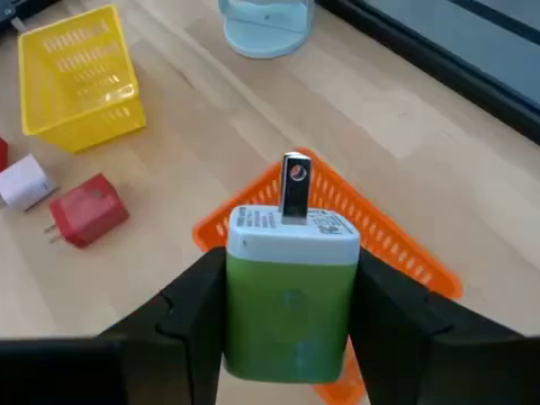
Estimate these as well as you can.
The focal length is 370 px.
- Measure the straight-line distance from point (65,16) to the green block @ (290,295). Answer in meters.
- Around 0.569 m
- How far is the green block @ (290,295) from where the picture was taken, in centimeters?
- Around 8.5 cm
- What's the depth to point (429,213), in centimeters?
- Around 31.6 cm
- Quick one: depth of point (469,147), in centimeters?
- Around 34.1 cm
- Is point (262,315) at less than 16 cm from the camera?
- Yes
